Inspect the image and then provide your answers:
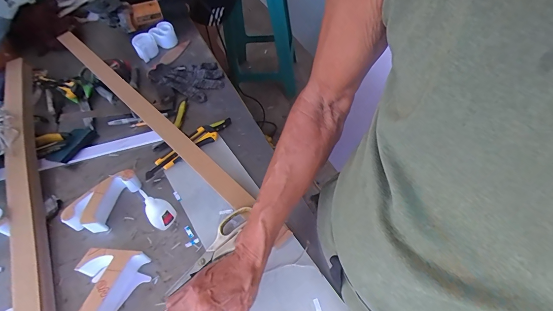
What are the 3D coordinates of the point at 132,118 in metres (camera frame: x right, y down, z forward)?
(-0.329, -0.085, 0.710)

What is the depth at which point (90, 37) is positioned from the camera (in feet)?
3.000

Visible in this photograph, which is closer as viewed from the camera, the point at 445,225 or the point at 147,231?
the point at 445,225

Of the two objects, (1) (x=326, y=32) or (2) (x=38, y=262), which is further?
(2) (x=38, y=262)

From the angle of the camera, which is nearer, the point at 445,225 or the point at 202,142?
the point at 445,225

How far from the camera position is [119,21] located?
0.889m

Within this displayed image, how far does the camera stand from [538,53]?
0.523ft

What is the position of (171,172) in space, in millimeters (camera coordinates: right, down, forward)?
(-210, 35, 623)

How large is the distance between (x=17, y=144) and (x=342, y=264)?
697 millimetres

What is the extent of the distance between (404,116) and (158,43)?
0.810 m

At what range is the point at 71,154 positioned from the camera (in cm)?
66.3

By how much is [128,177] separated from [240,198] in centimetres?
21.5

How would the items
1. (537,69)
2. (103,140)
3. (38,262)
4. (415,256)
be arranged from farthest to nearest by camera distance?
(103,140) > (38,262) > (415,256) > (537,69)

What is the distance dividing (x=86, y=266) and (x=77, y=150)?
0.930ft

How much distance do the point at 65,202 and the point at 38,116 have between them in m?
0.281

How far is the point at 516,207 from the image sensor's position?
214 mm

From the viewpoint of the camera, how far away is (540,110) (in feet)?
0.559

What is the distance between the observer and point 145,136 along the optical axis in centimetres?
68.8

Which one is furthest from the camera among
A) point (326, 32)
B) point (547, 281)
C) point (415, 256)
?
point (326, 32)

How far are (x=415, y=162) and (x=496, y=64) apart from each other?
0.111 metres

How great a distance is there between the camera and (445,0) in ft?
0.655

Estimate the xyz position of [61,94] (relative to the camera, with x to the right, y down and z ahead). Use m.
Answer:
(-0.535, -0.153, 0.771)

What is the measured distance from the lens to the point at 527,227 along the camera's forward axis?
213 millimetres
